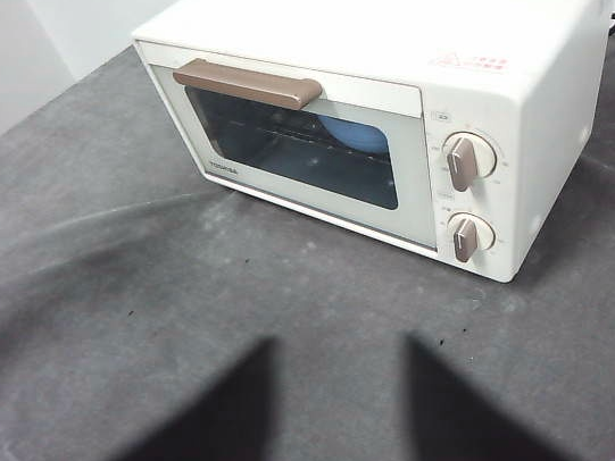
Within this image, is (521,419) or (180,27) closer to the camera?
(521,419)

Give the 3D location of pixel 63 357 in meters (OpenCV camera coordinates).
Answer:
(-0.226, 0.118, 0.493)

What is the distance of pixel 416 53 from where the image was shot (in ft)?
1.09

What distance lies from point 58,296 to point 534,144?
481mm

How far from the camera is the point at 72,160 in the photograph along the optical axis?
734 mm

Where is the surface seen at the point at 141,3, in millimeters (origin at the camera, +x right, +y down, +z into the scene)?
(-303, -417, 962)

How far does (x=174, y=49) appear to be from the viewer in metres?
0.45

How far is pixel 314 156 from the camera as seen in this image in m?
0.51

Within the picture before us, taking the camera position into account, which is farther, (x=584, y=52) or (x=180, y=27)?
(x=180, y=27)

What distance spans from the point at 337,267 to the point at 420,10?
0.23 metres

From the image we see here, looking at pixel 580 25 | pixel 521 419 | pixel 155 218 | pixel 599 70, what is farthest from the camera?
pixel 155 218

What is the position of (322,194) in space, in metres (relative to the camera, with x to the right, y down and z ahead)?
(0.014, -0.034, 0.482)

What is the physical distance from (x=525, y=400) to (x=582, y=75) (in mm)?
245

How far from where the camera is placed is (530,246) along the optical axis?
41.0cm

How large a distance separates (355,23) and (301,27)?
1.68 inches

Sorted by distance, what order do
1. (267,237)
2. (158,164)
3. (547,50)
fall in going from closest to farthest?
(547,50) < (267,237) < (158,164)

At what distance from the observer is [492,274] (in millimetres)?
403

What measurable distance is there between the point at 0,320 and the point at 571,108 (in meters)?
0.57

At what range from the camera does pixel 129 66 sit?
0.91 meters

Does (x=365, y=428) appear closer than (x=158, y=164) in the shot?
Yes

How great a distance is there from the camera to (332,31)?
0.38 metres

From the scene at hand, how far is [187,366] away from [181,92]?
0.827 ft

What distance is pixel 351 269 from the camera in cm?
48.3
